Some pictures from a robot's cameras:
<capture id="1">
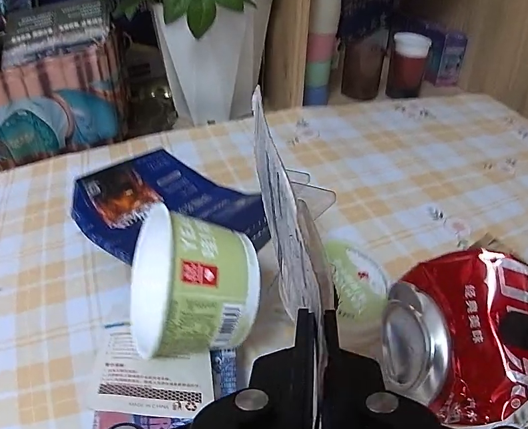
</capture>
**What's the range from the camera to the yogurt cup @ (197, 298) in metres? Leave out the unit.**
0.194

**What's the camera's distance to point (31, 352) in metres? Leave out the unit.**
0.269

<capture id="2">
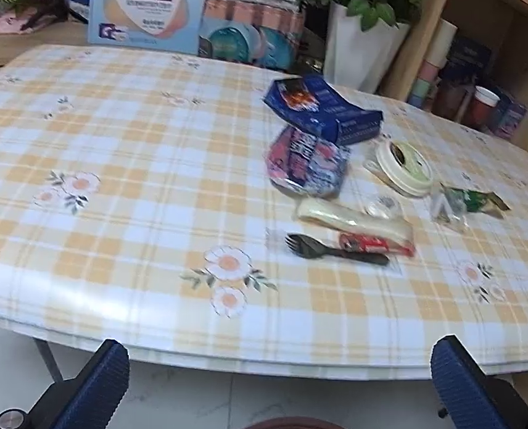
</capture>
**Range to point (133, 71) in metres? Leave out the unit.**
0.589

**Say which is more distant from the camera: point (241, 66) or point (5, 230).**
point (241, 66)

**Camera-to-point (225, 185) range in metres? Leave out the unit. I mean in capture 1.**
0.433

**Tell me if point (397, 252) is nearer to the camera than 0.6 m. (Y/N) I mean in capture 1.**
Y

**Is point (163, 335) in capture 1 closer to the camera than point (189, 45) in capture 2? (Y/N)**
Y

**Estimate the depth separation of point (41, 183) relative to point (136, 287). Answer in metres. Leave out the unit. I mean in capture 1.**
0.204

